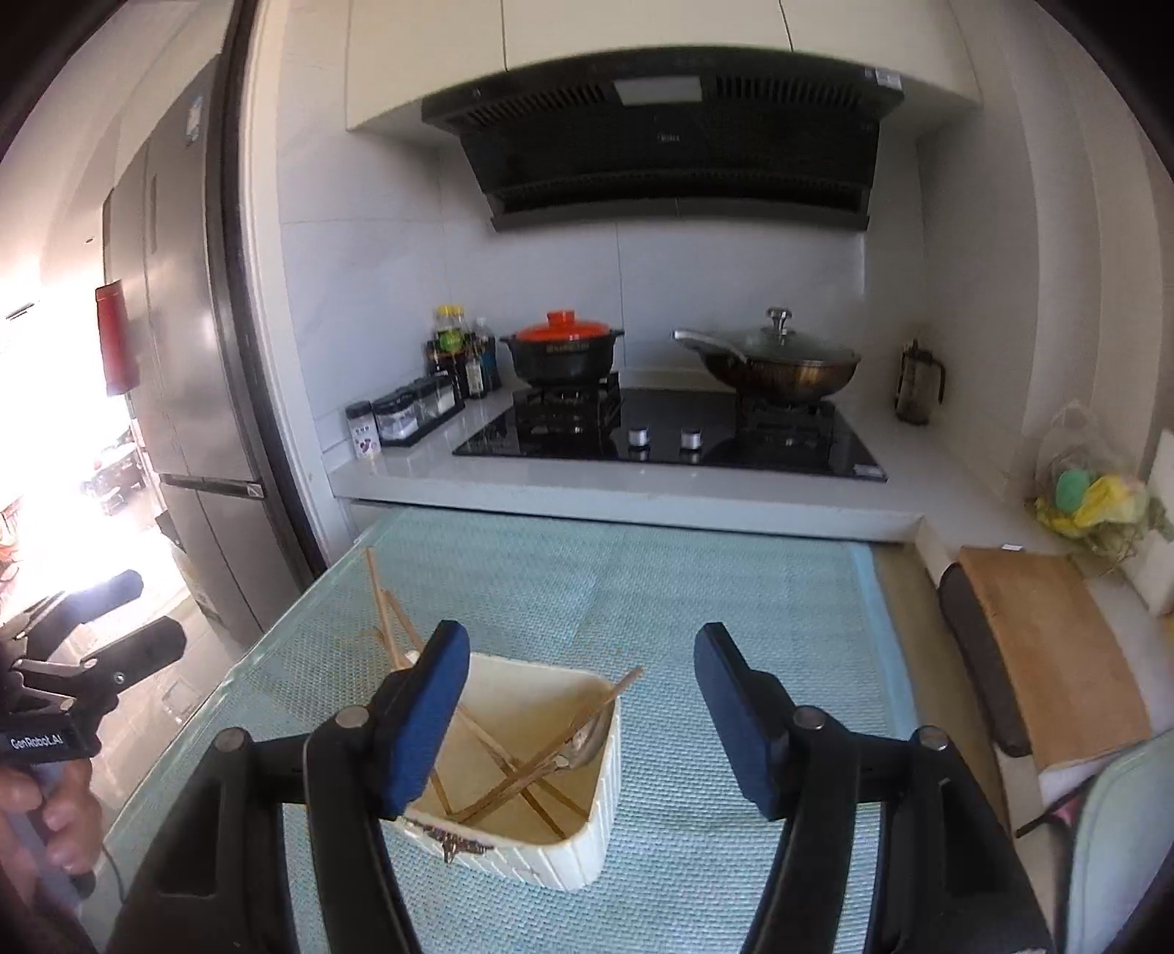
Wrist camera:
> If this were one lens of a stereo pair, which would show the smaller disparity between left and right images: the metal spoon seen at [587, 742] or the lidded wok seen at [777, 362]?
The lidded wok.
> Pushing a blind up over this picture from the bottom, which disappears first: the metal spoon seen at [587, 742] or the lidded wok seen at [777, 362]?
The metal spoon.
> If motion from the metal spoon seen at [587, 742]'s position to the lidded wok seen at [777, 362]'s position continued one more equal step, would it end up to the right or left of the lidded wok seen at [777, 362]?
Right.
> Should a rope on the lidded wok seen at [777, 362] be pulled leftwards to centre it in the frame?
Yes.
